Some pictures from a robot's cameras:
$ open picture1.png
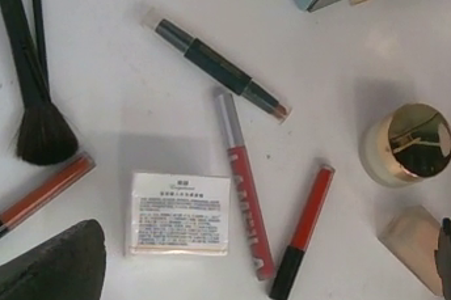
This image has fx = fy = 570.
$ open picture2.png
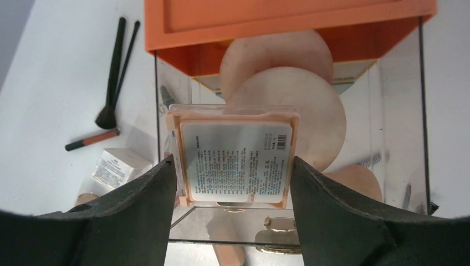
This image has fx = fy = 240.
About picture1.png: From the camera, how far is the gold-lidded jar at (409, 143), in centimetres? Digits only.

39.8

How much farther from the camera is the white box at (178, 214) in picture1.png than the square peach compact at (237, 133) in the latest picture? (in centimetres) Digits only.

20.7

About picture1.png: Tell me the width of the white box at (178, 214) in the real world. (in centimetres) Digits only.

5.7

